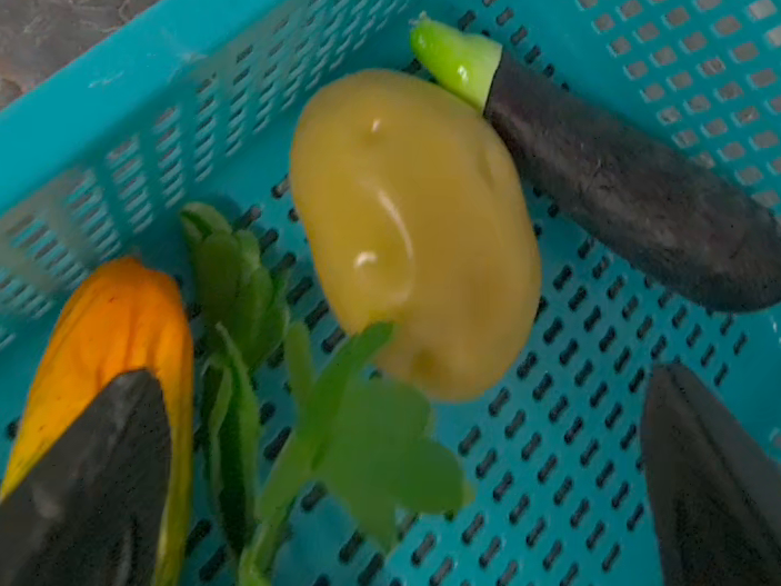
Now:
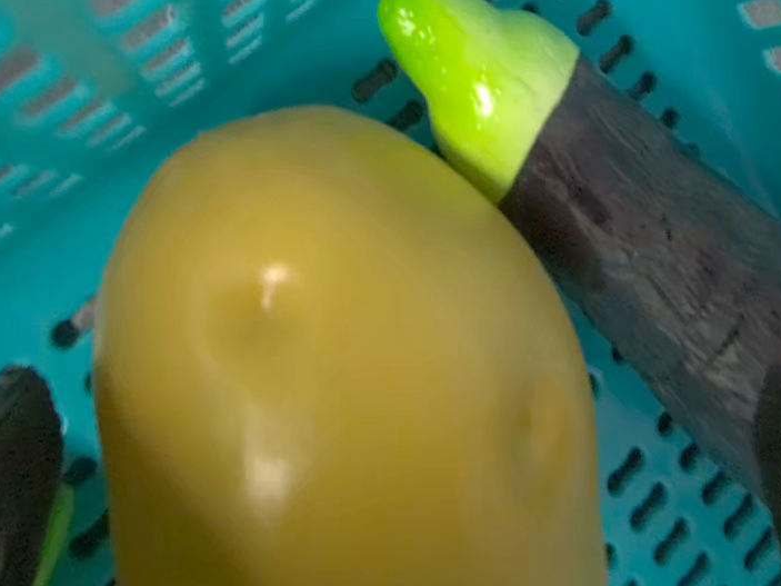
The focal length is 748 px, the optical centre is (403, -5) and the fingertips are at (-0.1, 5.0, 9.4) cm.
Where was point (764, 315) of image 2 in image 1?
[613, 159]
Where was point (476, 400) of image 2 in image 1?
[467, 163]
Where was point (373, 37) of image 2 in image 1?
[409, 46]
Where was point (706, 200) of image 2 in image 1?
[575, 108]
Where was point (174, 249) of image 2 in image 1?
[326, 123]
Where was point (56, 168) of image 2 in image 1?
[260, 117]
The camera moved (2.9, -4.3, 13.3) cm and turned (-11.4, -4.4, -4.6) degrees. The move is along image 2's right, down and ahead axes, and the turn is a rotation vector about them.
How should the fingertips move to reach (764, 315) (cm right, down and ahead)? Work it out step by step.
Same point in image 1: (613, 159)
Lens distortion: small
With the camera's turn undone = (613, 159) rotated by (11.4, 4.4, 4.6) degrees = (662, 28)
Disparity in y = 28 - 315 = -287 px
Pixels from centre = 28 - (-5) = 33 px
Depth = (focal length · move down - pixels from centre · move ahead) / disparity = (748 · (-4.3) - 33 · 13.3) / (-287) = (-3216.4 - 438.9) / (-287) = -3655.3 / (-287) = 12.7 cm
Right of the camera ≈ 6.2 cm
Down from the camera ≈ 5.1 cm
From the fingertips = (right, down, depth) - fingertips = (6.2, 5.1, 12.7) - (-0.1, 5.0, 9.4) = (6.3, 0.1, 3.3) cm
Would the fingertips close on that exact spot? no
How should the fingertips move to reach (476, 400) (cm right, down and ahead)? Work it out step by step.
Same point in image 1: (467, 163)
Lens distortion: small
With the camera's turn undone = (467, 163) rotated by (11.4, 4.4, 4.6) degrees = (516, 19)
Disparity in y = 19 - 400 = -381 px
Pixels from centre = 19 - (-5) = 24 px
Depth = (focal length · move down - pixels from centre · move ahead) / disparity = (748 · (-4.3) - 24 · 13.3) / (-381) = (-3216.4 - 319.2) / (-381) = -3535.6 / (-381) = 9.3 cm
Right of the camera ≈ 0.9 cm
Down from the camera ≈ 4.7 cm
From the fingertips = (right, down, depth) - fingertips = (0.9, 4.7, 9.3) - (-0.1, 5.0, 9.4) = (1.0, -0.3, -0.1) cm
Would the fingertips close on that exact spot? yes
